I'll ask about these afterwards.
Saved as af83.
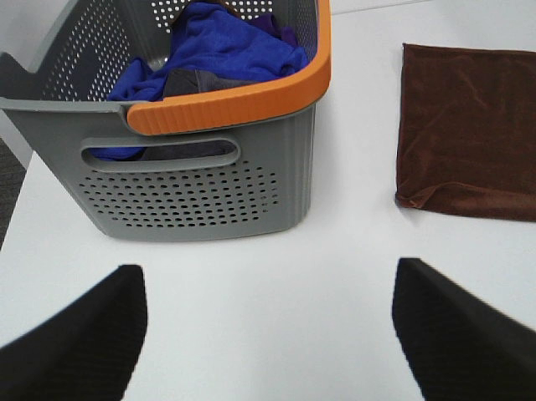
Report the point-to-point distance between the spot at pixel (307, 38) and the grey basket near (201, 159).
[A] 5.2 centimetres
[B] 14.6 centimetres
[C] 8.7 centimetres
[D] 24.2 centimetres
D
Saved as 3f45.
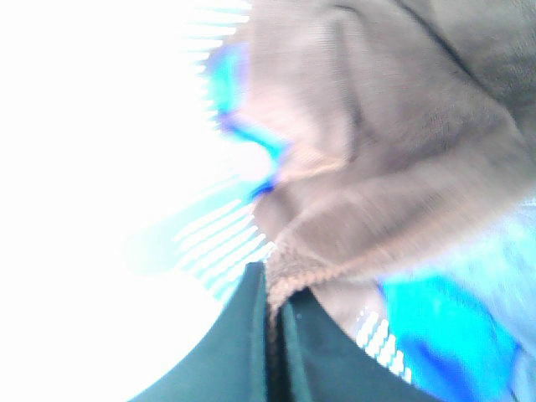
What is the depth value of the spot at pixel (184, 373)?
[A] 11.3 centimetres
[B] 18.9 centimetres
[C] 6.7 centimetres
C
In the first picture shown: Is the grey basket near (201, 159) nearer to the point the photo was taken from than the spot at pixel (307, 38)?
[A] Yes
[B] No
A
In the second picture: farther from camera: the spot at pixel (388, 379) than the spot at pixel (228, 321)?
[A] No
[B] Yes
A
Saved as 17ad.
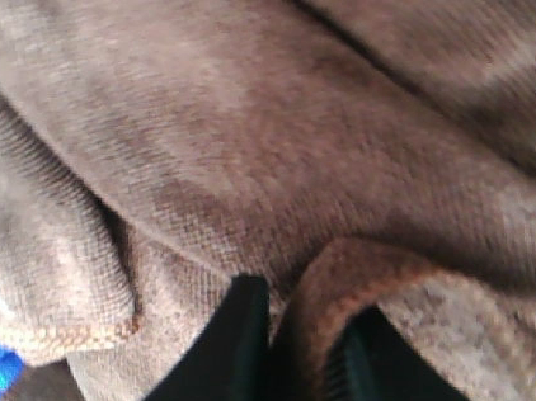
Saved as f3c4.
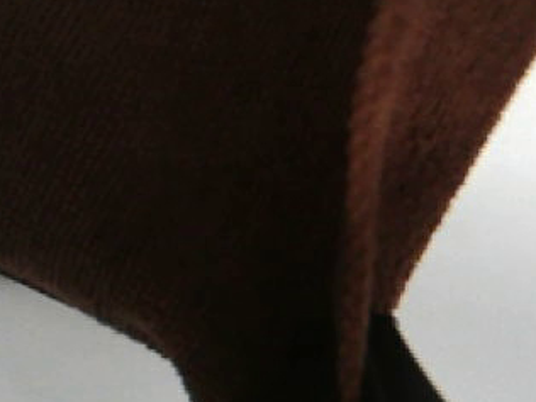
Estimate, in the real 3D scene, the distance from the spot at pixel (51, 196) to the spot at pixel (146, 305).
2.1 centimetres
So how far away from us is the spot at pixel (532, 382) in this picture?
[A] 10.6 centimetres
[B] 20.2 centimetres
B
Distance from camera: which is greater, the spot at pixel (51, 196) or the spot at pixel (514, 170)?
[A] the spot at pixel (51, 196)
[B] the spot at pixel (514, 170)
B
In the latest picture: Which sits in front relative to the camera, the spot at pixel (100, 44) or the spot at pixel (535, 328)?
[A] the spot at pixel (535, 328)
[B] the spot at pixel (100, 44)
B
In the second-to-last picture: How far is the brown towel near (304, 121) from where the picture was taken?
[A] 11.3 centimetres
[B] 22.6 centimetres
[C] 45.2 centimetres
A
